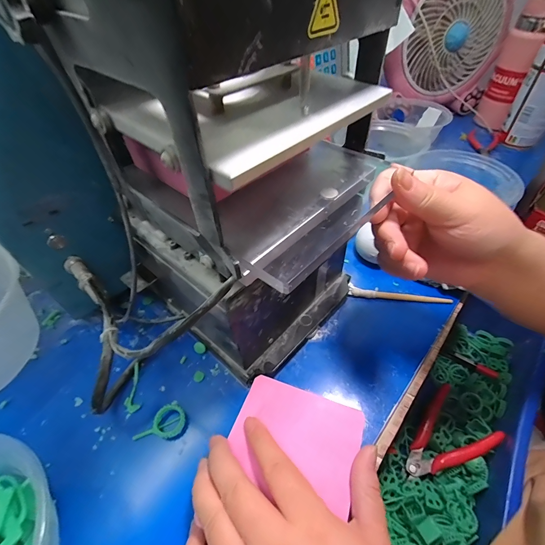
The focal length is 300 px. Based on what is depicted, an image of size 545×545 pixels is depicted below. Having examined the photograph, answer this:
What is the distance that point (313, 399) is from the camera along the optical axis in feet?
0.779

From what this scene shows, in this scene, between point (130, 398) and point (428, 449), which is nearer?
point (130, 398)

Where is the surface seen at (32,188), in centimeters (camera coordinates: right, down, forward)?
(-17.0, -6.0, 22.4)

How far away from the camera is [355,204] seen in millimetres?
246

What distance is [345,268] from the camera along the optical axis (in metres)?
0.360

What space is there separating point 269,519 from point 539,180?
0.877m

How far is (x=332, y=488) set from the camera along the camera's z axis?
0.653 feet

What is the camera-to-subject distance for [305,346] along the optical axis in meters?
0.291

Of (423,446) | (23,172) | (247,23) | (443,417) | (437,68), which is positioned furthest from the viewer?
(437,68)

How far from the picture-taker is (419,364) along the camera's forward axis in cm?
27.5

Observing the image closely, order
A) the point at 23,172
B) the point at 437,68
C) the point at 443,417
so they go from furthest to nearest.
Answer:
the point at 437,68 > the point at 443,417 > the point at 23,172

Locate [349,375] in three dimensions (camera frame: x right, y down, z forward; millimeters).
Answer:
(71, 94, 271)

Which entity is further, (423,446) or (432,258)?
(423,446)

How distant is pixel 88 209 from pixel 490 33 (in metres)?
0.727

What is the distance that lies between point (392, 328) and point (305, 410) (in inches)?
5.05

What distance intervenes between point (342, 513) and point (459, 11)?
723mm

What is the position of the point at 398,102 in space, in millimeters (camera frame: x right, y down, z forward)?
(252, -338, 587)

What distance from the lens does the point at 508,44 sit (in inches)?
19.62

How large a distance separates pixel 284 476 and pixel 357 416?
0.236 ft

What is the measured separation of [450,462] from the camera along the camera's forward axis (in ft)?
1.055

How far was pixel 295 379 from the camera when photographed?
270 millimetres

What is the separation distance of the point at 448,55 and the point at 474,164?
29.7cm
